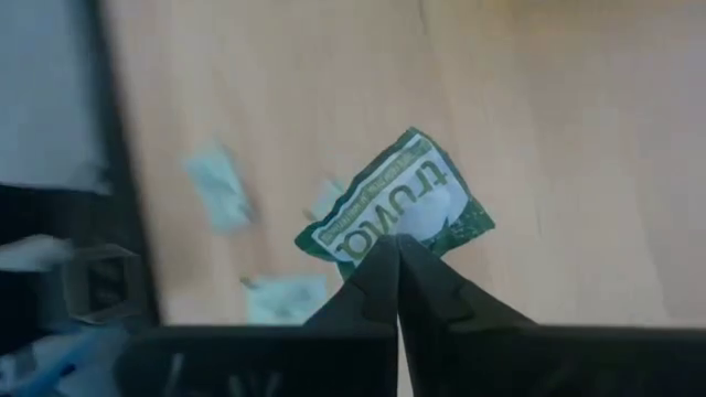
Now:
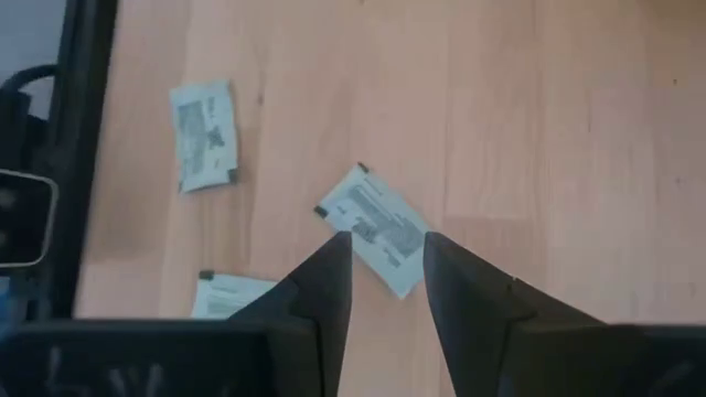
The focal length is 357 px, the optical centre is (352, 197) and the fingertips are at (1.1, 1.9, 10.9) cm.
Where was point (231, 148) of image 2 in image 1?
[240, 194]
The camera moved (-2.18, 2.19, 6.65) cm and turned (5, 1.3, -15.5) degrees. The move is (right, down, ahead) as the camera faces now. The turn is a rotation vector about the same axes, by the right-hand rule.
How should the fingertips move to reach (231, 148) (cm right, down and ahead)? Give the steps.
Match in image 1: (240, 194)
Lens distortion: small
Without the rotation = (240, 194) rotated by (-5, -1.3, 15.5) degrees = (232, 194)
Parallax in y = 194 - 148 = 46 px
Pixels from centre = 194 - 197 = -3 px
Depth = (focal length × move down - pixels from centre × move ahead) / parallax = (357 × 2.19 - (-3) × 6.65) / 46 = (781.83 - (-19.95)) / 46 = 801.78 / 46 = 17.4 cm
Right of the camera = (x - centre x) × depth / focal length = (231 - 352) × 17.4 / 357 = -5.9 cm
Down from the camera = (y - centre y) × depth / focal length = (148 - 197) × 17.4 / 357 = -2.4 cm
Offset = (right, down, depth) - fingertips = (-5.9, -2.4, 17.4) - (1.1, 1.9, 10.9) = (-7.0, -4.3, 6.5) cm
Is that point where the fingertips would close? no
